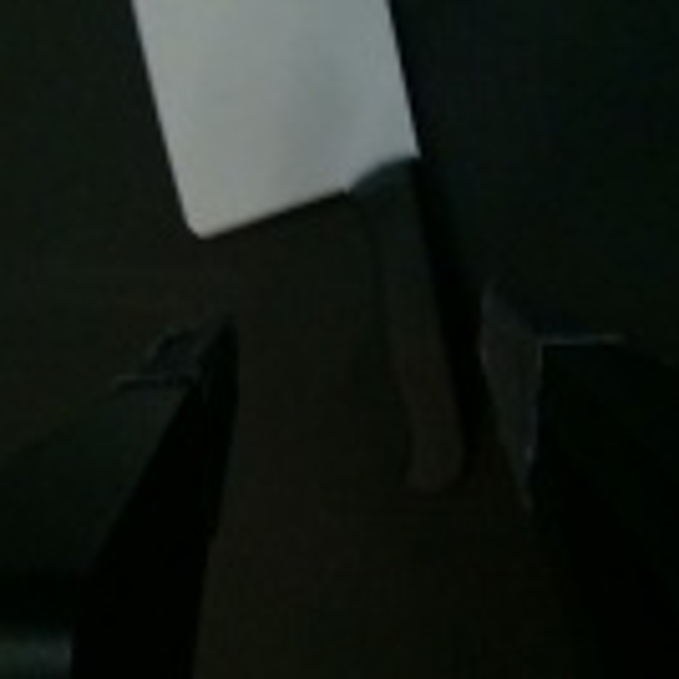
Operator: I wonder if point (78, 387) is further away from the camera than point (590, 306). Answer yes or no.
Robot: yes
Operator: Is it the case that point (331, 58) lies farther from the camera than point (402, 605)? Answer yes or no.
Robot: no
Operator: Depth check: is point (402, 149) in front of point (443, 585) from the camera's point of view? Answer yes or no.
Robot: yes
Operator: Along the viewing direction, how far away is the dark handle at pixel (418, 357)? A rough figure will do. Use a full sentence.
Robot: From where the picture was taken, the dark handle at pixel (418, 357) is about 6 in away.
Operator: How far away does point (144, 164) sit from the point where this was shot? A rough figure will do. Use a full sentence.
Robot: Relative to the camera, point (144, 164) sits at a depth of 6 in.
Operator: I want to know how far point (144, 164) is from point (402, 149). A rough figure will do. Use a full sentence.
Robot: The distance separating point (144, 164) and point (402, 149) is roughly 2 in.
